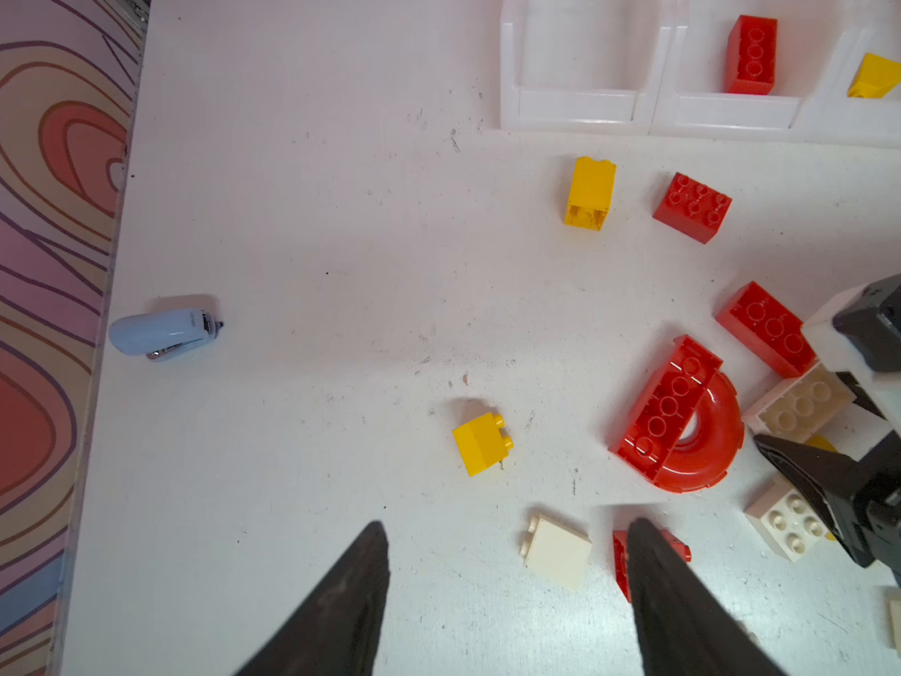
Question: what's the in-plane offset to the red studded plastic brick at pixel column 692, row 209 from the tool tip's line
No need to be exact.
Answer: Go 15 centimetres to the right and 3 centimetres up.

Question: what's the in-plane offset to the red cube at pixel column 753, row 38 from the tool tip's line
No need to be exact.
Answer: Go 22 centimetres to the right and 15 centimetres up.

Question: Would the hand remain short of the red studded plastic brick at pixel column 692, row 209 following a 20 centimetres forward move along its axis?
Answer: yes

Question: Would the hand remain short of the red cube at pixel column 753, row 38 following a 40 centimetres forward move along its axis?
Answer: no

